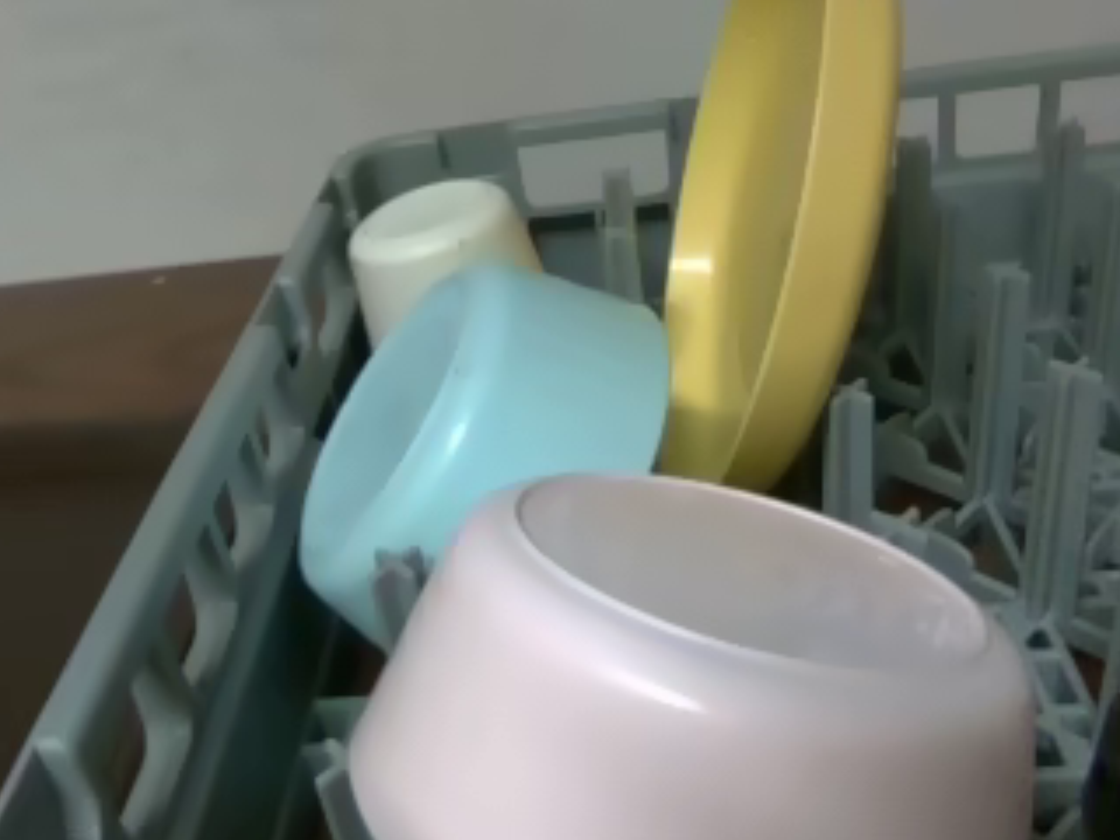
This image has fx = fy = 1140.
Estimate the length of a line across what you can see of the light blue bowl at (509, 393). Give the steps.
True size ≈ 10.7 cm
Edge pixels: (301, 540), (643, 309)
Size in pixels = √((643 − 301)² + (540 − 309)²) = 413 px
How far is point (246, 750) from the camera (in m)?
0.269
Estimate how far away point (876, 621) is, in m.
0.179
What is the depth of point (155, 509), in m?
0.267
